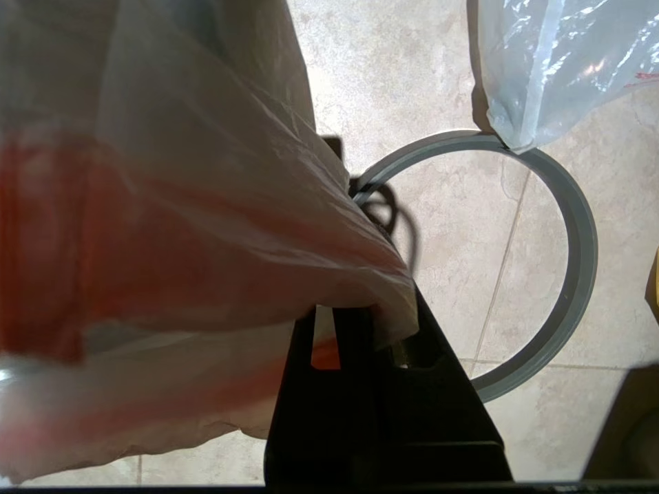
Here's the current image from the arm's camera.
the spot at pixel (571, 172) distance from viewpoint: 38.7 cm.
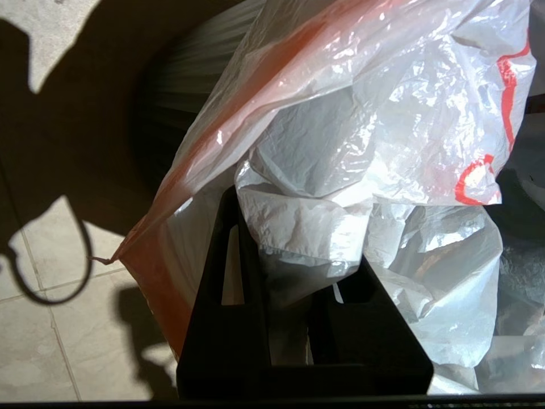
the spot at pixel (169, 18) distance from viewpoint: 34.1 cm.
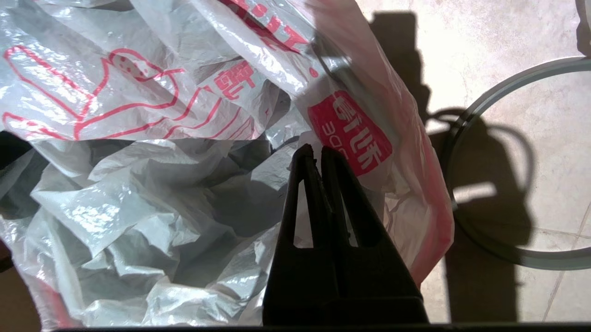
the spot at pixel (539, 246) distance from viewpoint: 38.6 cm.
